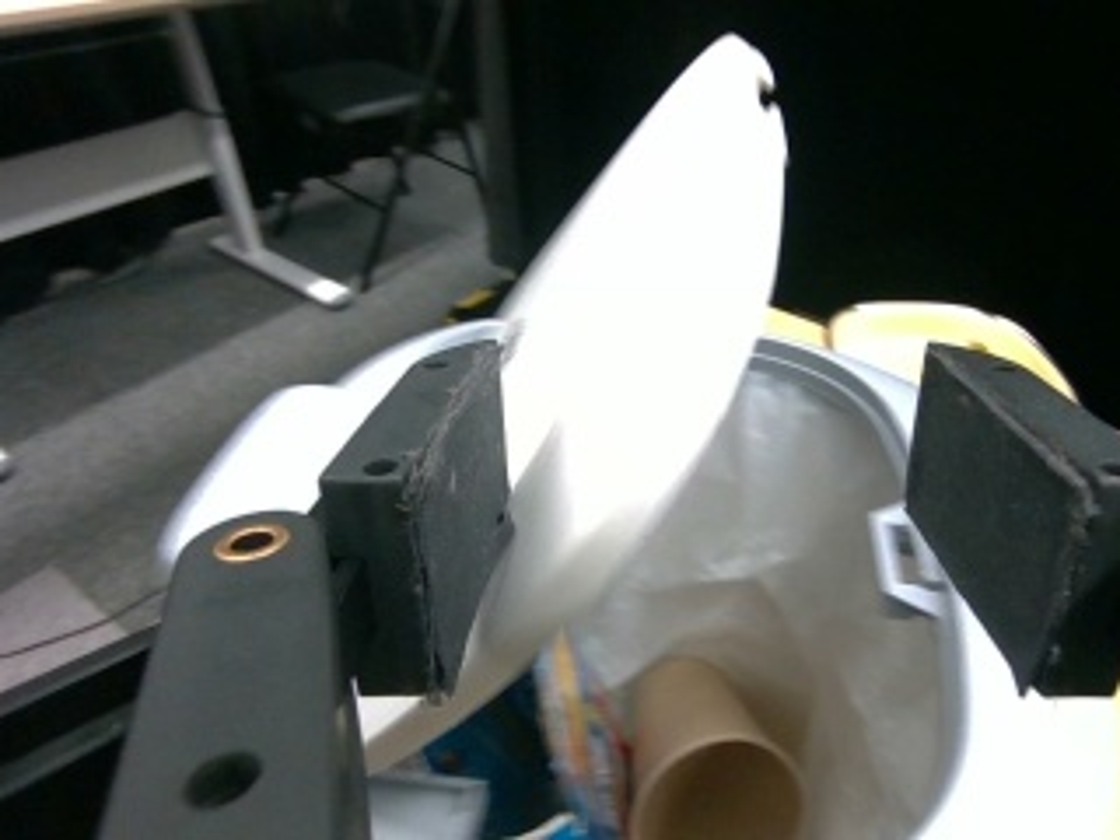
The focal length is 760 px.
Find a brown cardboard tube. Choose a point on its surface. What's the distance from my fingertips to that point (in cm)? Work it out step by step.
Where the fingertips would meet: at (726, 434), depth ≈ 11.2 cm
Brown cardboard tube: at (715, 782), depth ≈ 31.3 cm
Ahead = object depth - fingertip depth = 31.3 - 11.2 = 20.1 cm
Right of the fingertips ≈ 1.4 cm
Down from the fingertips ≈ 14.8 cm
Total distance = √(ahead² + right² + down²) = √(20.1² + 1.4² + 14.8²) = 25.0 cm
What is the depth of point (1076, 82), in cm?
88.5
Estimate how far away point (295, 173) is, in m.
2.268
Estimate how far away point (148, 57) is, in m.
1.802
